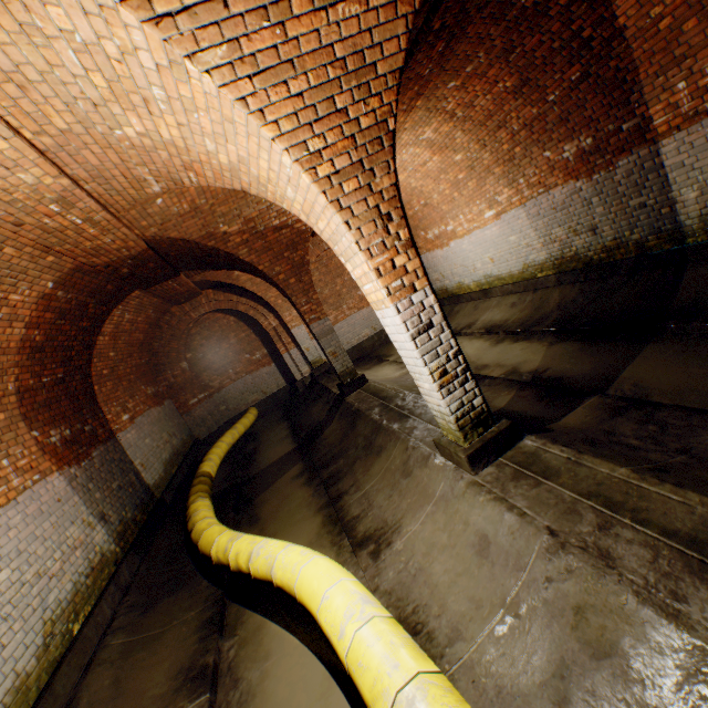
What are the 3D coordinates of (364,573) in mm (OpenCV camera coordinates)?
(103, 2159, 3480)

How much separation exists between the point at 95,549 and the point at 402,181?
9.87 metres

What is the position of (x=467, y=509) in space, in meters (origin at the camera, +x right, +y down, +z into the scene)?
(1.02, 1.40, 3.19)

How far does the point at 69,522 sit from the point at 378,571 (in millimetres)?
4366

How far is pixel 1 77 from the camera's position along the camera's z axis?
88.1 inches

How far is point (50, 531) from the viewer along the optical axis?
446 centimetres

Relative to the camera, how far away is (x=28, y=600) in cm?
373

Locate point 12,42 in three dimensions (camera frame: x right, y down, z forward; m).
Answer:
(-1.95, -1.78, 2.02)

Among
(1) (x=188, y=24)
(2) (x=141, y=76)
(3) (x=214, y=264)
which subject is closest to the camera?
(1) (x=188, y=24)

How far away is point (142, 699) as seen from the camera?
335 cm

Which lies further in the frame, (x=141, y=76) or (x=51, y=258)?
(x=51, y=258)

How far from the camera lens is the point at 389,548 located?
3586mm

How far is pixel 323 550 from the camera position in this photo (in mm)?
4328

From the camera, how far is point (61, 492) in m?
4.98

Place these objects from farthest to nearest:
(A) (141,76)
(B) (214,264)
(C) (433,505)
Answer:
(B) (214,264) > (C) (433,505) > (A) (141,76)

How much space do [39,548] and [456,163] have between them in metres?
9.71

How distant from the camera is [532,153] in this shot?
261 inches

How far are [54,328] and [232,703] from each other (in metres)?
5.72

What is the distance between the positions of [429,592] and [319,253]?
1157cm

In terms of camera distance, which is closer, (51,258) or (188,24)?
(188,24)

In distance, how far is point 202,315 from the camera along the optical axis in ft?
40.2

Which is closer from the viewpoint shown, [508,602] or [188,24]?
[188,24]

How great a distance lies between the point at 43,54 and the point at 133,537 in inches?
254
